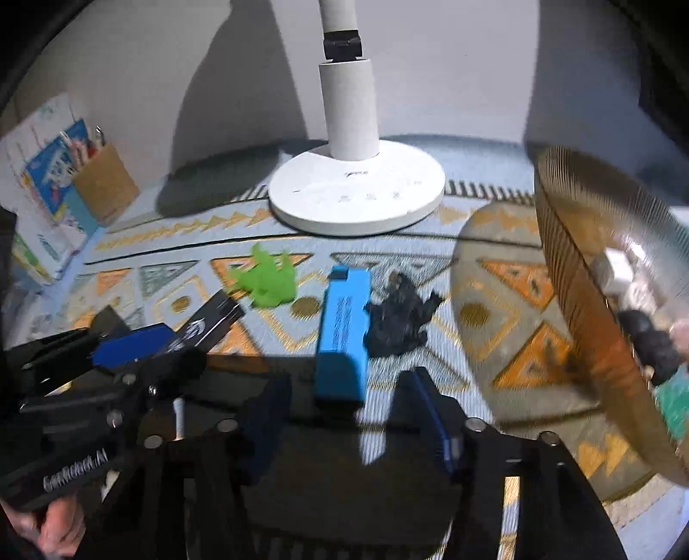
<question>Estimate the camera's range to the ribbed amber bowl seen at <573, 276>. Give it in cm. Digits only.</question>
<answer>7.4</answer>
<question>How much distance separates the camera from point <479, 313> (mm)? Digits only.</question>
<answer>140</answer>
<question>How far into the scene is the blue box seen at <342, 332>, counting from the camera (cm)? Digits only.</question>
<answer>12.9</answer>
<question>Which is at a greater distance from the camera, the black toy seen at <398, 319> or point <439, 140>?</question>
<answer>point <439, 140></answer>
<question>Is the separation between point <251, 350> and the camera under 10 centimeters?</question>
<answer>No</answer>
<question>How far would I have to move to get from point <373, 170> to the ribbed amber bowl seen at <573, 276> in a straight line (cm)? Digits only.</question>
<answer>18.2</answer>
